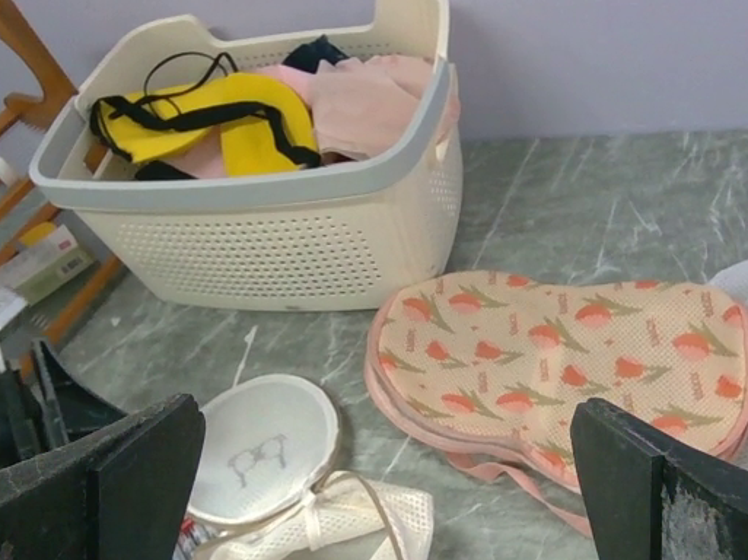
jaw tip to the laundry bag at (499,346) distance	42.2 cm
